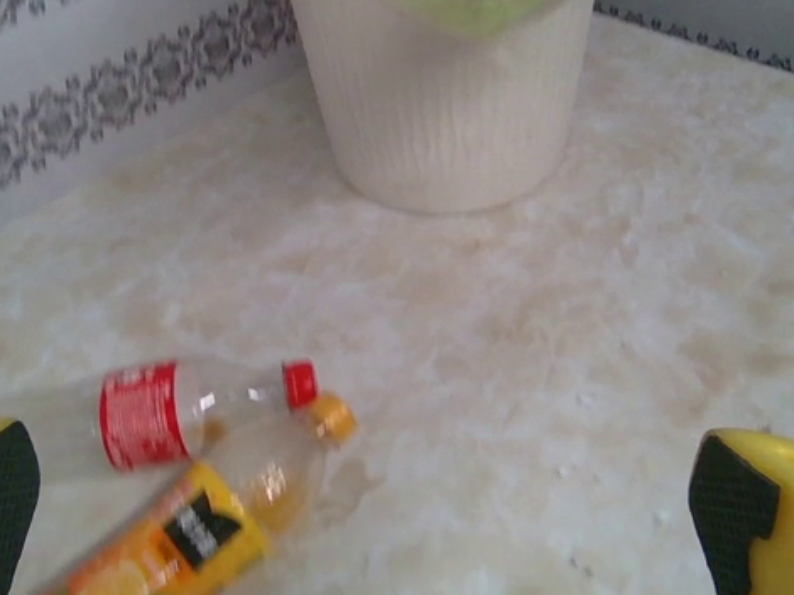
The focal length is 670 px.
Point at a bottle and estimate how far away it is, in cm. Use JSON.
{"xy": [245, 491], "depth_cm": 34.4}
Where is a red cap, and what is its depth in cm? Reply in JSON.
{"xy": [298, 372], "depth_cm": 41.1}
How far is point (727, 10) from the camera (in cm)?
74.5
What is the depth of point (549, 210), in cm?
55.0
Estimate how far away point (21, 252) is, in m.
0.59
